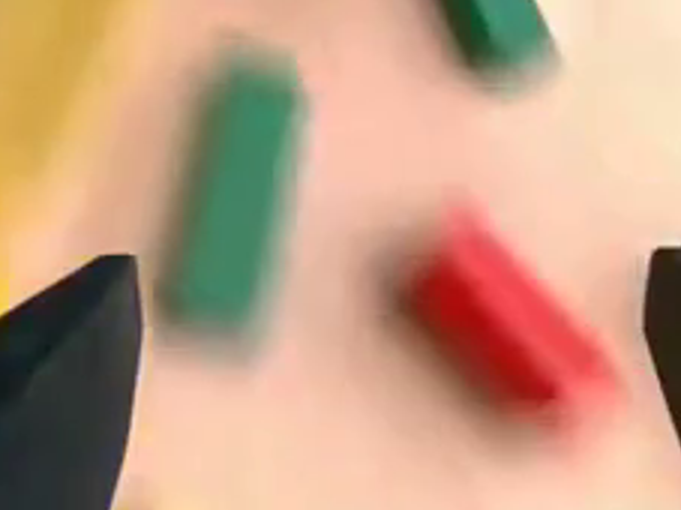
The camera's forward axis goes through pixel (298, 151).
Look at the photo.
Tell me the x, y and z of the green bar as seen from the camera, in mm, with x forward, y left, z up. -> 249, 17, -12
